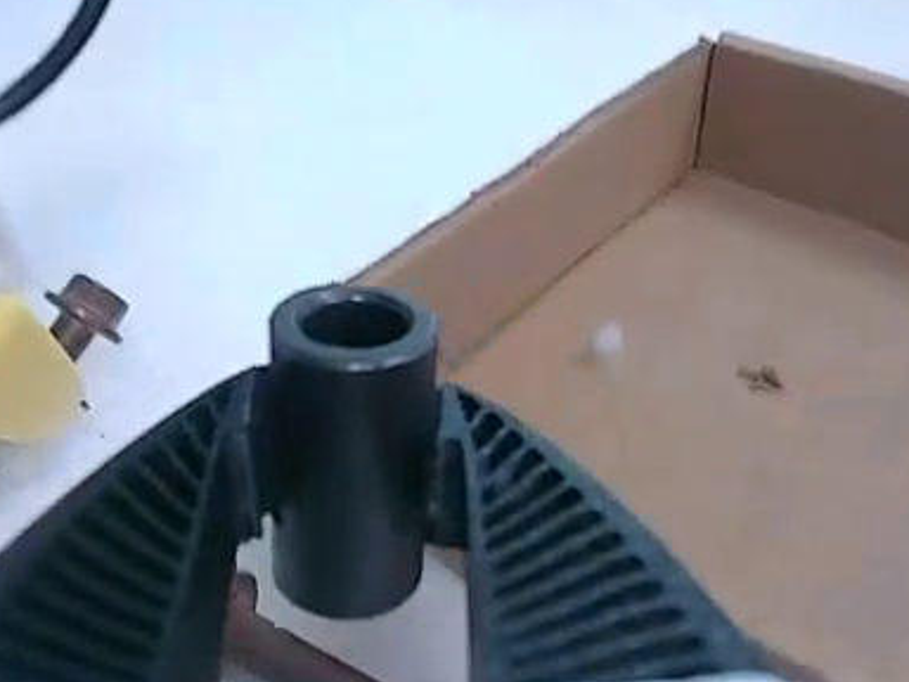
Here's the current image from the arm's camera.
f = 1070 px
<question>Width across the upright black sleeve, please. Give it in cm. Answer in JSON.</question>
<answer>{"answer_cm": 2.1}</answer>
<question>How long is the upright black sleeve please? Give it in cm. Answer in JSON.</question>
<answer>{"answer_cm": 3.8}</answer>
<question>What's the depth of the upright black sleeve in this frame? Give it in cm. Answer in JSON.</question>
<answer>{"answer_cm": 11.8}</answer>
